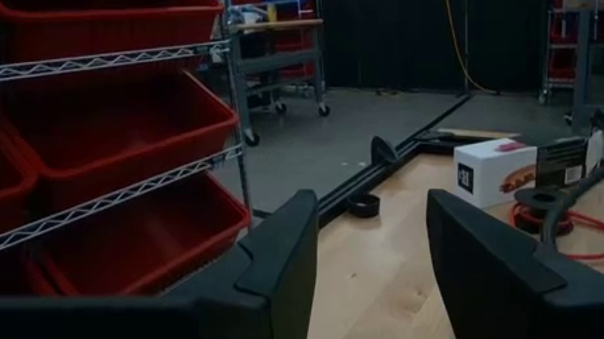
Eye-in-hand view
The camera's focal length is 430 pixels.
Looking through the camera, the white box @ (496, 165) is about 55 centimeters away.
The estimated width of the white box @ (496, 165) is 11 centimeters.
